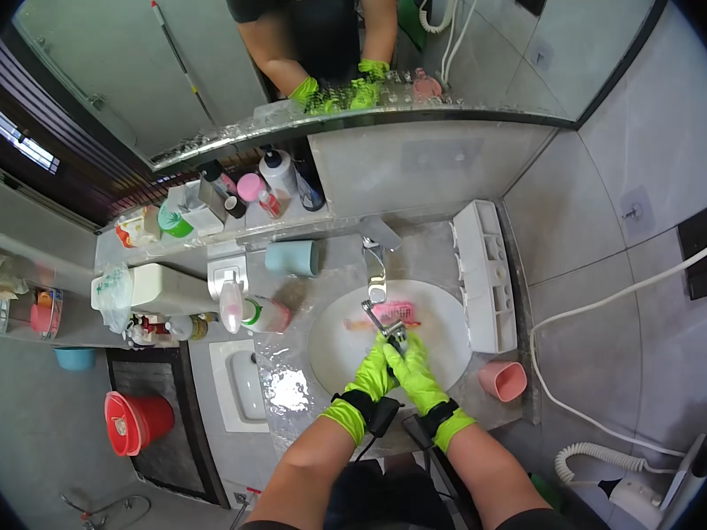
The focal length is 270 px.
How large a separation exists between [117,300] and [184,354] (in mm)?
876

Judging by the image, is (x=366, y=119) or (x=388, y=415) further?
(x=388, y=415)

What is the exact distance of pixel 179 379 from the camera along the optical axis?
1246 mm

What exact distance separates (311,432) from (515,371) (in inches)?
16.81

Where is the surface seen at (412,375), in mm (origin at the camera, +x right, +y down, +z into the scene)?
(105, 197, 452)

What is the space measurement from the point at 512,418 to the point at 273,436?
1.893ft

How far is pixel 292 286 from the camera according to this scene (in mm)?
605

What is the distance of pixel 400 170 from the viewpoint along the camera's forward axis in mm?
422

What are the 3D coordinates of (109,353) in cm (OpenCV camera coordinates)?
(-176.8, 65.2, 129.4)

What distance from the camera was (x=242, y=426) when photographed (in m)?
1.233

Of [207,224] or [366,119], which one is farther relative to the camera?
[207,224]

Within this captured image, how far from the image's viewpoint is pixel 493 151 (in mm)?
391

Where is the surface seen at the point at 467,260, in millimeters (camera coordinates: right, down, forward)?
(244, -8, 548)

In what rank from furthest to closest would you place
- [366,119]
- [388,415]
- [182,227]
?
[182,227], [388,415], [366,119]

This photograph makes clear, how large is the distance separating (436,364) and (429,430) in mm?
252

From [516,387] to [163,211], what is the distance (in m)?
0.883

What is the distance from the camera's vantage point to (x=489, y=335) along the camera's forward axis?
0.460 m

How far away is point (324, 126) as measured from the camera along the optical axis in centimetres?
25.9

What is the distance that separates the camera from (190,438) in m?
1.170

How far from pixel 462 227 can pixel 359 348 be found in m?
0.397

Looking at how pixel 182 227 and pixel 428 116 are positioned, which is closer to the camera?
pixel 428 116

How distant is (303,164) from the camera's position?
468 mm

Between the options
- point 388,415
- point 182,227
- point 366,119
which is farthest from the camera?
point 182,227
